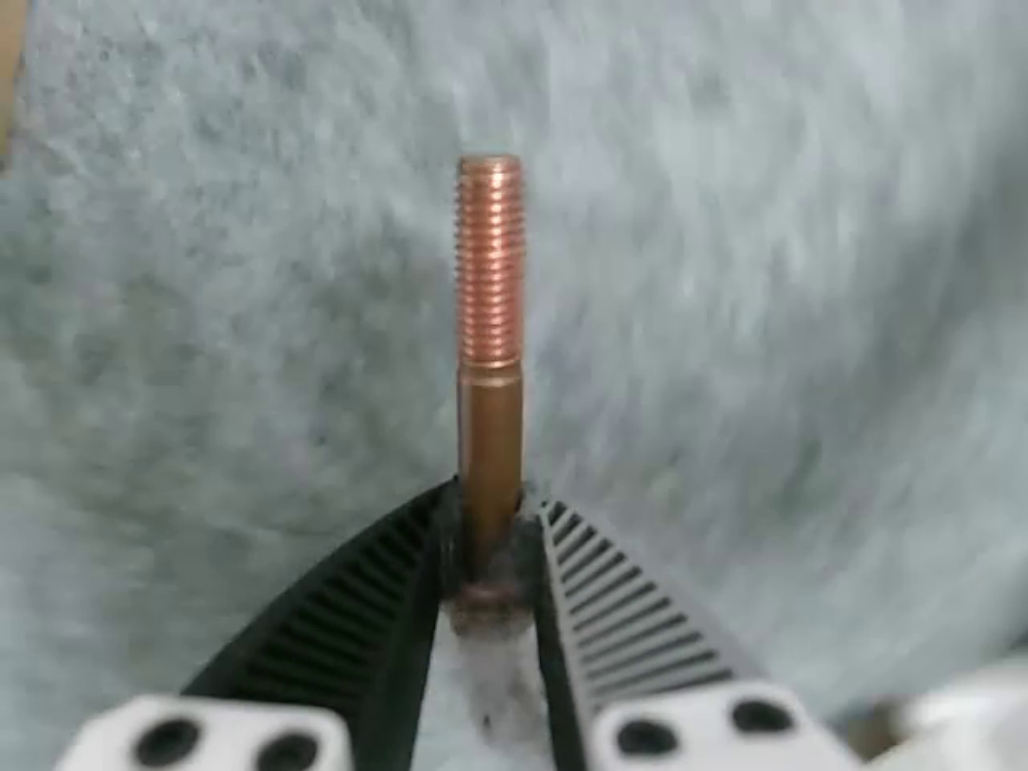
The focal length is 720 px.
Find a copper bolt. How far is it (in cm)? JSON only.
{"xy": [490, 208], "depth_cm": 9.9}
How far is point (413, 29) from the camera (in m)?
0.15
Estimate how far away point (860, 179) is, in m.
0.16
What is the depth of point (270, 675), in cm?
8.3
